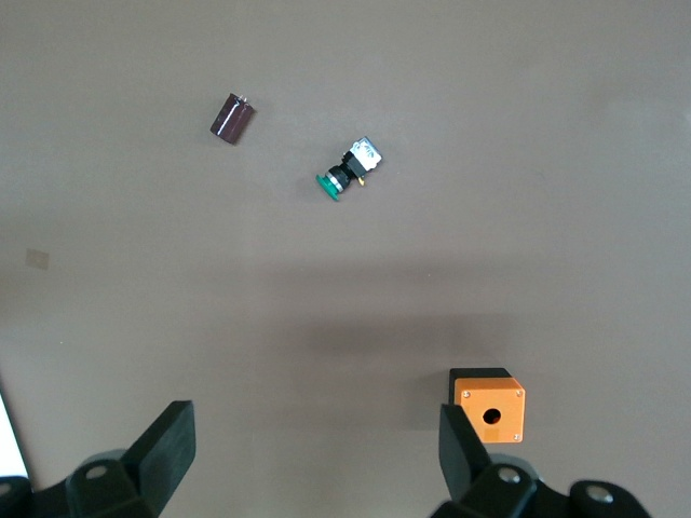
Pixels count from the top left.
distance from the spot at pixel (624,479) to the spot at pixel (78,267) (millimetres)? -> 802 millimetres
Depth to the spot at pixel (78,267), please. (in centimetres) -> 54.0 centimetres
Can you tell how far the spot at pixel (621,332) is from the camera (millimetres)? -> 549 millimetres
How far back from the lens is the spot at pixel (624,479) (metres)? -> 0.584 metres
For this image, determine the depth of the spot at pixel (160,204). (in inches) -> 20.7 inches
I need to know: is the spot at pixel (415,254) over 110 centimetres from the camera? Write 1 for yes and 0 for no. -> 0
